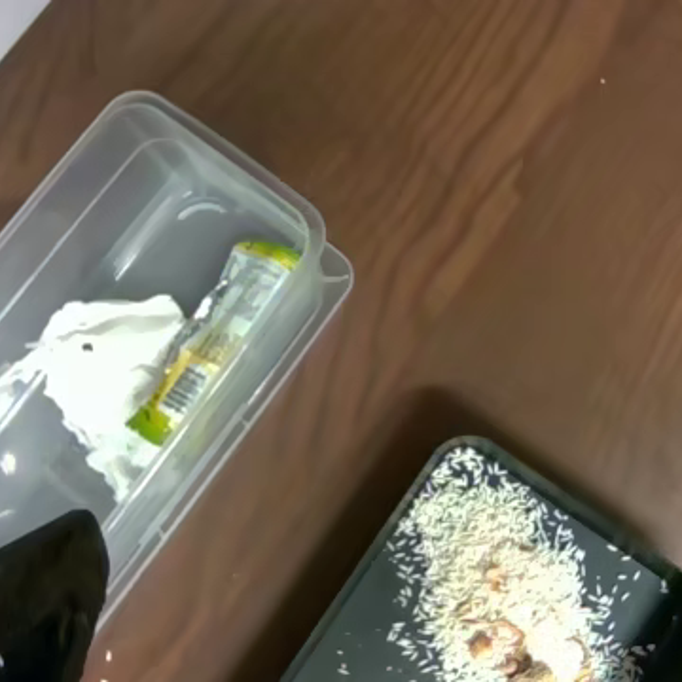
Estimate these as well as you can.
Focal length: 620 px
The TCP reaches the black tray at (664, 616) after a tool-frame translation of 15.8 centimeters right, 22.9 centimeters down and 19.0 centimeters forward.
